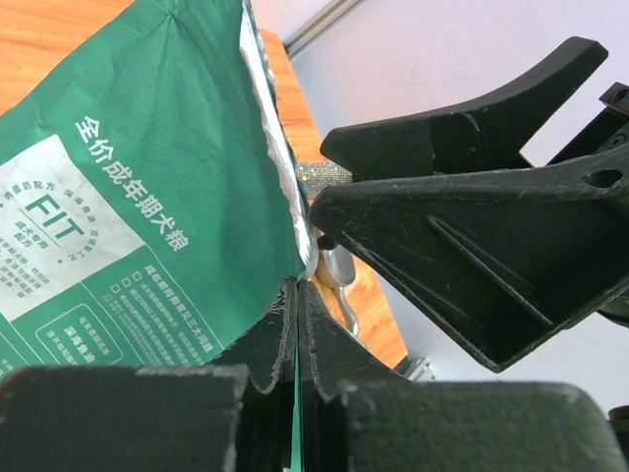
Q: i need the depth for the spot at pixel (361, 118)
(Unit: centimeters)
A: It's roughly 87.8 cm from the lens.
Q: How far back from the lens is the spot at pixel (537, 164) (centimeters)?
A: Its depth is about 71.3 cm.
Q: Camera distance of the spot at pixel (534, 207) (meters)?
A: About 0.122 m.
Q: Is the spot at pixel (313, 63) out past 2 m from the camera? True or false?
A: false
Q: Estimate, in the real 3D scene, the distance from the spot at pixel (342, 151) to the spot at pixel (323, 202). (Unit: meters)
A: 0.067 m
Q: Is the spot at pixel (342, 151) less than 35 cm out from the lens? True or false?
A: true
